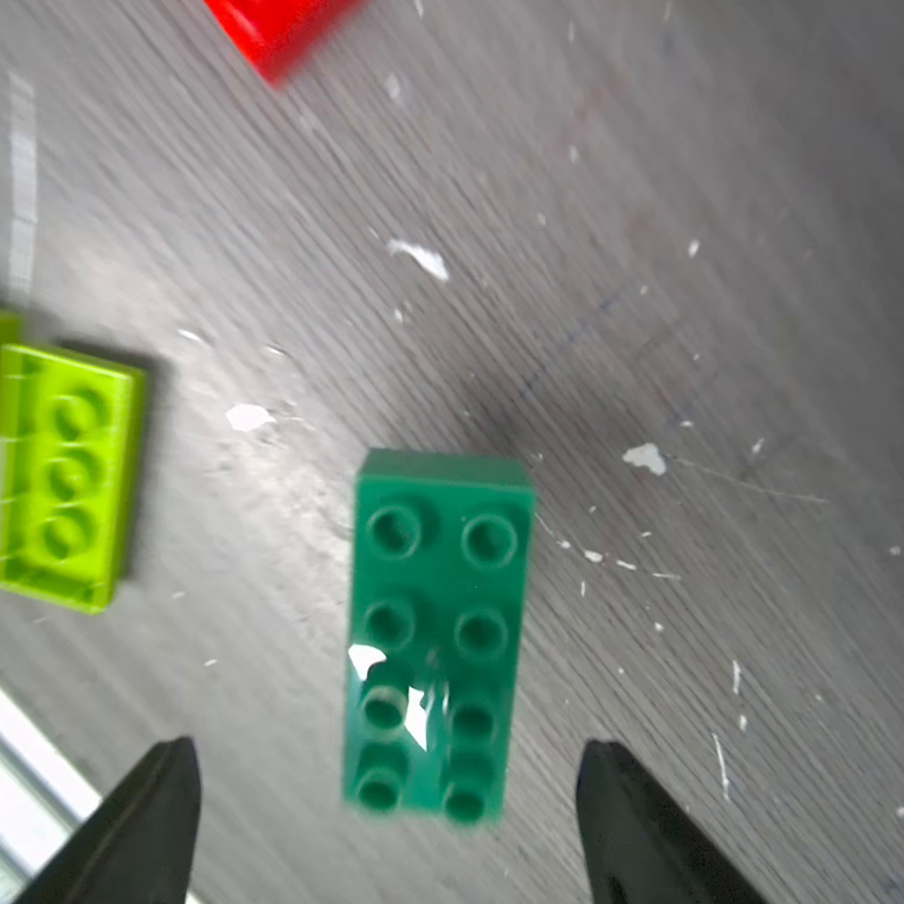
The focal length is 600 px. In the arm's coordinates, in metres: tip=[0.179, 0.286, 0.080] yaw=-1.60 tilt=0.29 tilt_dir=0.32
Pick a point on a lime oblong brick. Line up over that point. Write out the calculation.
Lime oblong brick: pixel (71, 398)
Where the gripper would land: (412, 713)
Gap right in the image ≈ -0.093 m
Gap up in the image ≈ 0.043 m
Image right, in the arm's axes = (cos(yaw), sin(yaw)) = (cos(-1.60), sin(-1.60)) = (-0.029, -1.000)
Image up, in the arm's axes = (-sin(yaw), cos(yaw)) = (1.000, -0.029)
Move = gap right × image right + gap up × image up = -0.093 × (-0.029, -1.000) + 0.043 × (1.000, -0.029) = (0.046, 0.092) m
New position = tip + move = (0.179, 0.286) + (0.046, 0.092) = (0.225, 0.378) m
Distance to move = √(0.046² + 0.092²) = 0.103 m
Lined up before the move (within 0.02 m)? 0.103 ≥ 0.02, so no
